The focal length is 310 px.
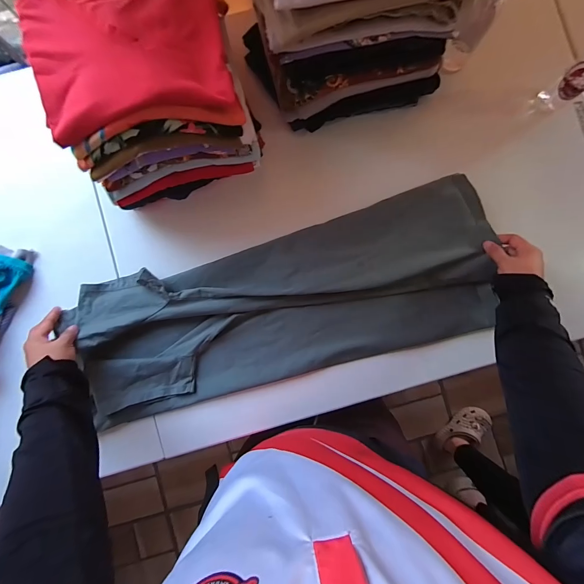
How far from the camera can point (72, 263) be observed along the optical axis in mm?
623

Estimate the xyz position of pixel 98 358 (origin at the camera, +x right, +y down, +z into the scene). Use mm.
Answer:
(-330, 114, 532)

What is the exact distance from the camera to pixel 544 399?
357 millimetres

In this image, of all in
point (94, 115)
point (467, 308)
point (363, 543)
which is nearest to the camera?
point (363, 543)

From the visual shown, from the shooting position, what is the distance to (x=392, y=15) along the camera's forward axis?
0.399 meters

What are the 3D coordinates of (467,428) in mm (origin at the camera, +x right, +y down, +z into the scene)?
(667, 516, 1183)

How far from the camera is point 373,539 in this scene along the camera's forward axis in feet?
0.728

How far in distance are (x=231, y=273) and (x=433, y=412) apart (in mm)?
1115

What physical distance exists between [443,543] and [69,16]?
0.627m

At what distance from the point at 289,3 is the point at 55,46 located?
26.9cm

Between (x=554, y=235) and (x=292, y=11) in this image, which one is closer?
(x=292, y=11)

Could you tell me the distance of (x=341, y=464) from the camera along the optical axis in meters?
0.328

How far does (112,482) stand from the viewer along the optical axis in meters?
1.128

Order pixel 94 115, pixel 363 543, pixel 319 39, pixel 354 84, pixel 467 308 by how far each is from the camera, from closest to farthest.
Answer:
pixel 363 543 < pixel 94 115 < pixel 319 39 < pixel 354 84 < pixel 467 308

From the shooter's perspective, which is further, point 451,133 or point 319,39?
point 451,133

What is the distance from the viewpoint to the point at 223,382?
0.545 meters

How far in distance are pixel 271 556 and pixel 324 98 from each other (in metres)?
0.580

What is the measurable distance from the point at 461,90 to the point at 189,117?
1.662 feet

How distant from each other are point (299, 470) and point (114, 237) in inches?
19.48

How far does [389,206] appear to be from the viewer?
1.794 feet

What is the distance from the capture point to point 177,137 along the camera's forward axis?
396 millimetres

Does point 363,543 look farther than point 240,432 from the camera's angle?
No

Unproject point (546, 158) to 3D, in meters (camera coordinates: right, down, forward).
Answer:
(0.481, -0.253, 0.589)
